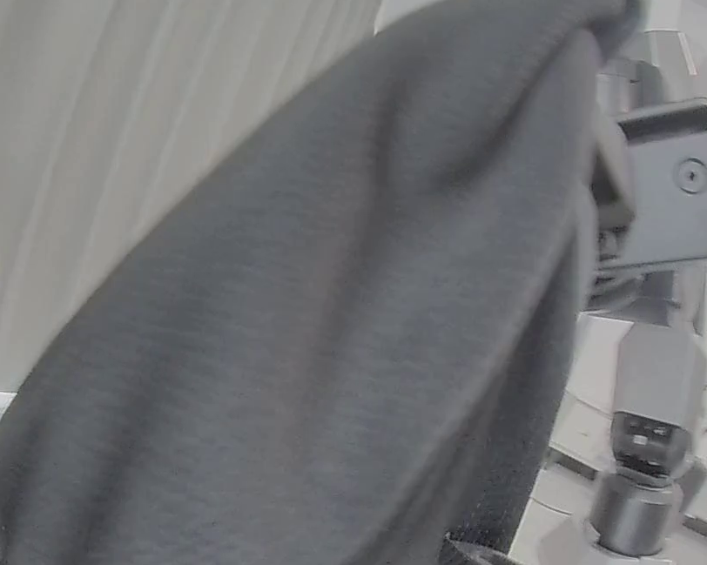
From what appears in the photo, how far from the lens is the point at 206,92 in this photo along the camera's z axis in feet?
3.608

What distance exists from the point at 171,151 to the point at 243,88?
36.3 cm

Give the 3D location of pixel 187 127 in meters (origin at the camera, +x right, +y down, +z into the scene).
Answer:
(-0.406, -0.408, 1.080)

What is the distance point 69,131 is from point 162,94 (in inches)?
10.14

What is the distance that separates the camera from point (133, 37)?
2.561 feet

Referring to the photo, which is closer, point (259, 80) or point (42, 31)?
point (42, 31)

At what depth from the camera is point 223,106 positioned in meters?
1.207

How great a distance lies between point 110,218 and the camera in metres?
0.943

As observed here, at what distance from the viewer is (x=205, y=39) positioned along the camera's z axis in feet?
3.272

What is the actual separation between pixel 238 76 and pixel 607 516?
128.6cm

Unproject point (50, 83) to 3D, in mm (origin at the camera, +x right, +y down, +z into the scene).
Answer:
(-489, -359, 622)

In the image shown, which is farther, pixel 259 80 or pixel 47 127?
pixel 259 80

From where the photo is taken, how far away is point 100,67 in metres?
0.753

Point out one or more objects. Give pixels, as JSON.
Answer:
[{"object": "garment", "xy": [322, 360]}]

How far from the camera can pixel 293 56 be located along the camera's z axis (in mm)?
1513

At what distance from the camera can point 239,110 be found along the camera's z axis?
1314mm

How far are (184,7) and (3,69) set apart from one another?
1.463ft
